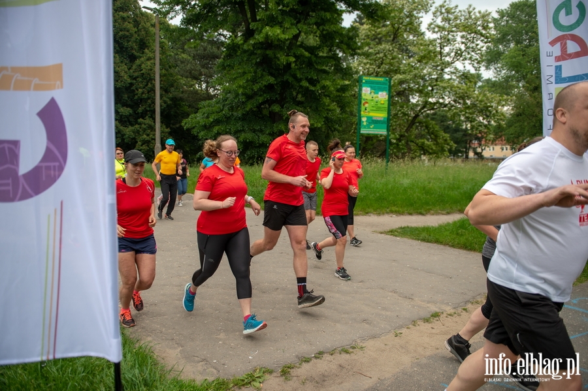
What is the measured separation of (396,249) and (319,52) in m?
19.6

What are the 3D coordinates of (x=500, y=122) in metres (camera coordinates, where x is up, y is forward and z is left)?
(5.07, 32.47, -14.32)

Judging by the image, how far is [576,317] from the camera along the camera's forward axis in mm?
5164

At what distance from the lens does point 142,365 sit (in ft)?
11.6

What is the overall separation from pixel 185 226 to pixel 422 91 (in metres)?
26.1

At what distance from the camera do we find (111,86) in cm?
250

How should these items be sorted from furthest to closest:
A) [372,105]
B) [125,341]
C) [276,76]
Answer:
1. [276,76]
2. [372,105]
3. [125,341]

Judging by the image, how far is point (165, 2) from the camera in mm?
26125

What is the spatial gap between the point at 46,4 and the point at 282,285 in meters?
4.50

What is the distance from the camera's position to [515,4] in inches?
2144

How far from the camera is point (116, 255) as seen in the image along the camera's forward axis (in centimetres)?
257

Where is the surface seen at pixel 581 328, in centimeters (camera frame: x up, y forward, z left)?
(-137, 484, -296)

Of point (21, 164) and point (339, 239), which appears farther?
point (339, 239)

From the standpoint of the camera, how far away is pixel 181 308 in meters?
5.25

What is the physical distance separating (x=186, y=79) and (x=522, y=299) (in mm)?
45441

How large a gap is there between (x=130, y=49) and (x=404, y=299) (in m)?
39.2

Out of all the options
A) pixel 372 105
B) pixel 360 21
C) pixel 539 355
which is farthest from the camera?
pixel 360 21

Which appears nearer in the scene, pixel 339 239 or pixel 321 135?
pixel 339 239

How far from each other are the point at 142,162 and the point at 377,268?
13.5ft

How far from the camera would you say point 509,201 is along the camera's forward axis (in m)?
2.21

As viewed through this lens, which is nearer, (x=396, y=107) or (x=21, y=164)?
(x=21, y=164)

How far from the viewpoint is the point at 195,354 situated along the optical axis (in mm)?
4086

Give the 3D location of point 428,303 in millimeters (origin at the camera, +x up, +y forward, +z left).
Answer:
(-1305, 5645, -1624)
